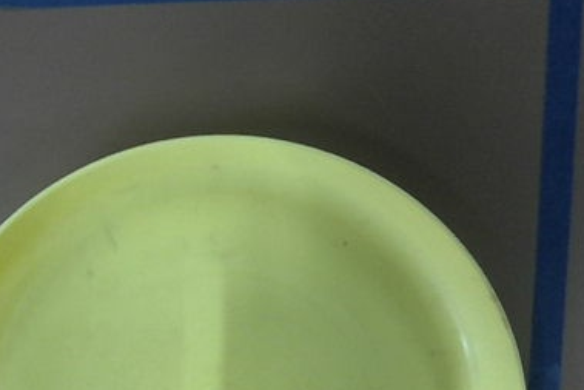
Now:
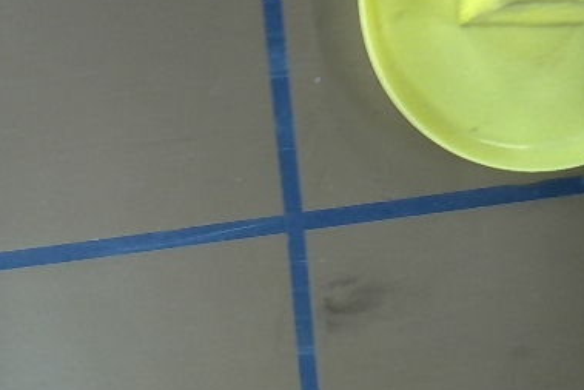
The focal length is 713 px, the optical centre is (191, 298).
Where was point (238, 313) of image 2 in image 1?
out of view
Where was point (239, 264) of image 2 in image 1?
out of view
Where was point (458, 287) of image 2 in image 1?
out of view
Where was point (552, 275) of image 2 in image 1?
out of view
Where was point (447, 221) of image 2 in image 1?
out of view
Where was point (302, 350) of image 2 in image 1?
out of view
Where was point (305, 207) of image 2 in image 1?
out of view
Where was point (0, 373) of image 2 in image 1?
out of view
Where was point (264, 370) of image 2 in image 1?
out of view
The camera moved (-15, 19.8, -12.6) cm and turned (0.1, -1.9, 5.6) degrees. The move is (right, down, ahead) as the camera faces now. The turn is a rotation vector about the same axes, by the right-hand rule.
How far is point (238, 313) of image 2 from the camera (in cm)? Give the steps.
Same point in image 1: out of view, so can't triangulate
Depth by eye: about 40.2 cm
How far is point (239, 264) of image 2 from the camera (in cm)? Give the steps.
Same point in image 1: out of view, so can't triangulate
Depth by eye: about 39.6 cm
